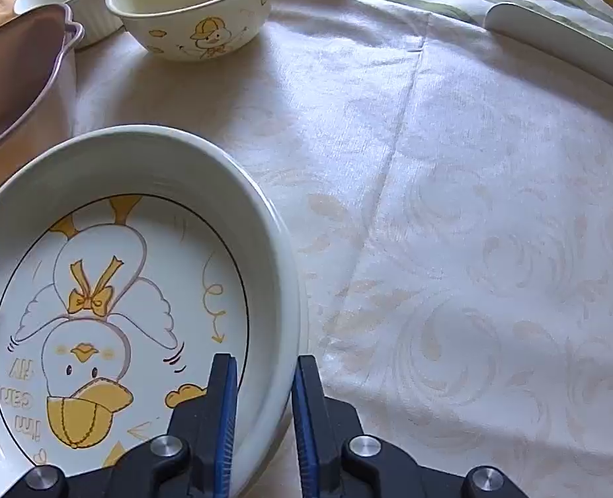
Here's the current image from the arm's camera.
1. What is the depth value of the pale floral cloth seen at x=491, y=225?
about 19.3 cm
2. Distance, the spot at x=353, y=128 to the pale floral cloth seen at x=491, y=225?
about 9.0 cm
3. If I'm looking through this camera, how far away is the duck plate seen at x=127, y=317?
about 15.2 cm
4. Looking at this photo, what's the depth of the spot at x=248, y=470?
about 10.6 cm
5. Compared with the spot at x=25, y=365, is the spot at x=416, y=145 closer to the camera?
no
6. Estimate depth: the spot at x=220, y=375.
about 10.5 cm
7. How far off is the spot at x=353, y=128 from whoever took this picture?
about 21.7 cm
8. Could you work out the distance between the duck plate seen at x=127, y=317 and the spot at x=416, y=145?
about 16.9 cm
